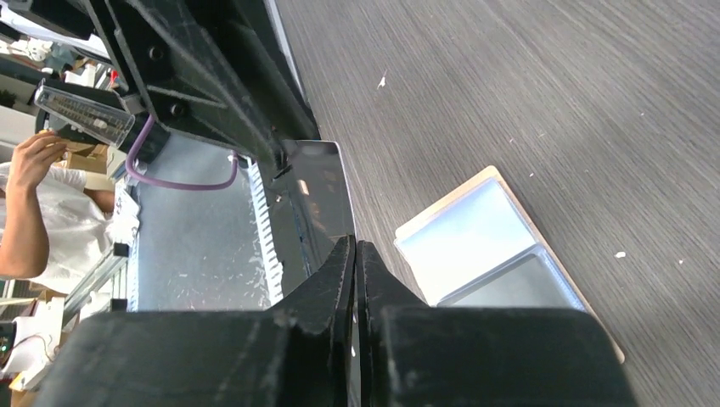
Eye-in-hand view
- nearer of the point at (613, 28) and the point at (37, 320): The point at (613, 28)
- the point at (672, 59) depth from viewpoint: 24.0 cm
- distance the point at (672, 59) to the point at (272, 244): 40.0 cm
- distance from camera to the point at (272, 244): 44.4 cm
